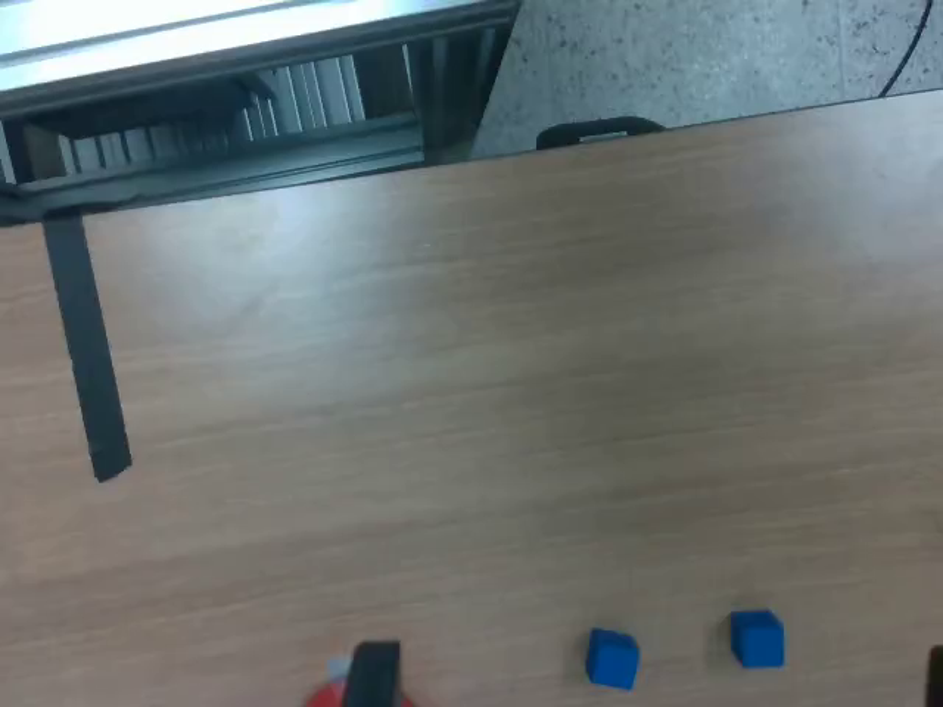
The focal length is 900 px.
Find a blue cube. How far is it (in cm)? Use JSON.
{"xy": [613, 651], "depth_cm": 54.4}
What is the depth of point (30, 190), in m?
1.037
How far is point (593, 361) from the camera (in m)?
0.553
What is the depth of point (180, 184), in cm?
104.7
